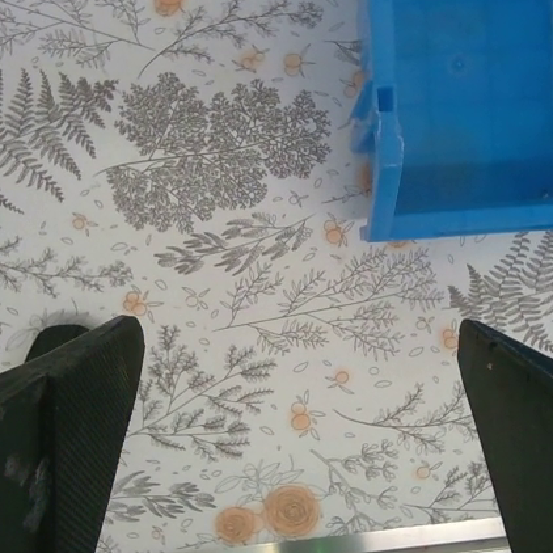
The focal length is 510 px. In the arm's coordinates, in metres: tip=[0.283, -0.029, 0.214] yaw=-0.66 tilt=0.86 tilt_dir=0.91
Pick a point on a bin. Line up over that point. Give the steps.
Bin: pixel (509, 67)
Where the gripper would land: (301, 288)
Error right in the picture ~ 0.141 m
Error up in the picture ~ 0.150 m
Picture right, in the arm's axes = (cos(yaw), sin(yaw)) = (cos(-0.66), sin(-0.66)) = (0.790, -0.613)
Picture up, in the arm's axes = (-sin(yaw), cos(yaw)) = (0.613, 0.790)
Move = error right * picture right + error up * picture up = 0.141 * (0.790, -0.613) + 0.150 * (0.613, 0.790) = (0.203, 0.032) m
Target = tip + move = (0.283, -0.029) + (0.203, 0.032) = (0.486, 0.003) m
Length of the move = sqrt(0.203**2 + 0.032**2) = 0.206 m
Lined up to begin with (within 0.02 m)? 0.206 >= 0.02, so no
